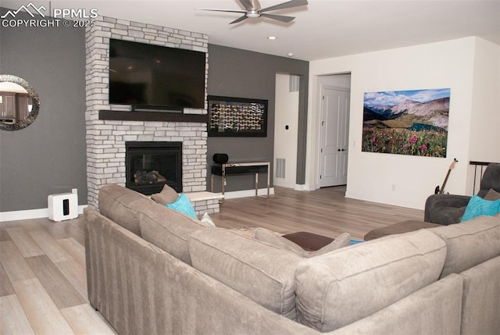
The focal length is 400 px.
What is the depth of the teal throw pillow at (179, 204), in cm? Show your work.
Opposite edges: (166, 204), (197, 218)
Real size ≈ 23.9 cm
Size in pixels = √((197 - 166)² + (218 - 204)²) = 34 px
Distance from the camera = focal length · real size / size in pixels = 400 · 23.9 / 34 = 281.2 cm
